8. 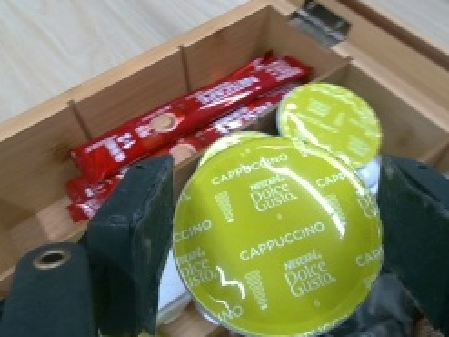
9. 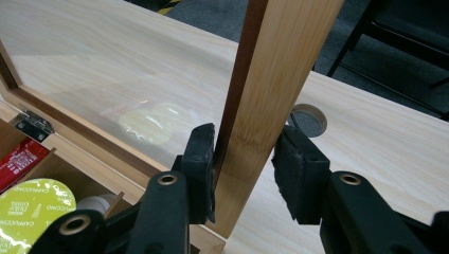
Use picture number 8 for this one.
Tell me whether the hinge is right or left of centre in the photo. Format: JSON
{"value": "right"}
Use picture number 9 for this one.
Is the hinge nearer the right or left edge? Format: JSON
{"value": "left"}
